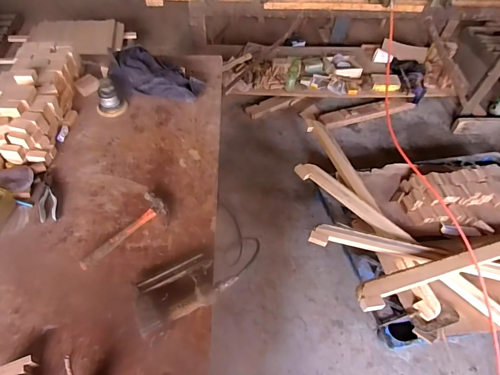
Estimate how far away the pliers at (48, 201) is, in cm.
101.5
